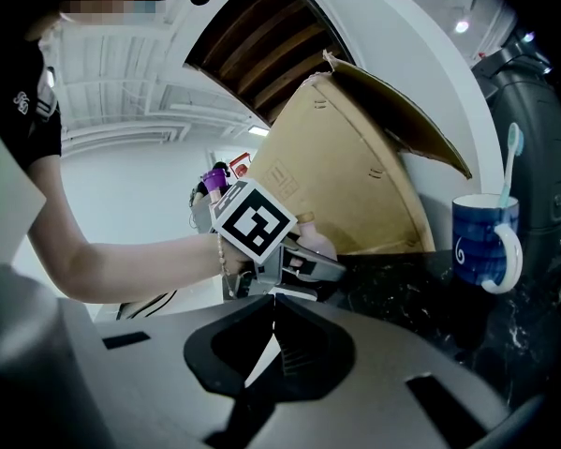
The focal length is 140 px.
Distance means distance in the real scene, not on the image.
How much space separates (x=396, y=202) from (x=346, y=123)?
0.132m

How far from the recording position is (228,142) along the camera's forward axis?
8.720 feet

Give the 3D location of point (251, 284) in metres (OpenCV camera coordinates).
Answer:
(-0.039, 0.080, 0.178)

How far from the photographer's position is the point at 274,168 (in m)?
0.265

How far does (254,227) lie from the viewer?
0.141 metres

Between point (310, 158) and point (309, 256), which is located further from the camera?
point (310, 158)

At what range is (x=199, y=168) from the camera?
2.236 meters

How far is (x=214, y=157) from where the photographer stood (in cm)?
244.0

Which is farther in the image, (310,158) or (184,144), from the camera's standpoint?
(184,144)

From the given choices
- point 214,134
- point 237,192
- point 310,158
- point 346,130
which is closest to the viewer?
point 237,192

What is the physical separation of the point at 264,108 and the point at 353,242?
207.3 centimetres

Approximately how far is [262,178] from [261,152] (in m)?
0.056

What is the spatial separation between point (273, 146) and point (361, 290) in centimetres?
27.1

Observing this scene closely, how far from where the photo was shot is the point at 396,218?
7.15 inches

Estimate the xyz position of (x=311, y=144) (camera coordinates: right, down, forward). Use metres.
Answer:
(0.048, -0.124, 0.201)

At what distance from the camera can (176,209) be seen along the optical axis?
6.443 feet

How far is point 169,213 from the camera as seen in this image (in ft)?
6.173

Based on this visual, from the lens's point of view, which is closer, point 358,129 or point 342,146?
point 358,129

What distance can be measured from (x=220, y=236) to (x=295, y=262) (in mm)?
98

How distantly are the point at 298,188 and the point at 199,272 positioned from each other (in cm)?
20.7

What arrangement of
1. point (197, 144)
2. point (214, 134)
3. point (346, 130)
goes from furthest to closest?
point (214, 134) > point (197, 144) > point (346, 130)

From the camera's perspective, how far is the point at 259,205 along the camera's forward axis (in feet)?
0.460

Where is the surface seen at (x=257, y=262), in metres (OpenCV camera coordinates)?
(-0.025, 0.042, 0.149)
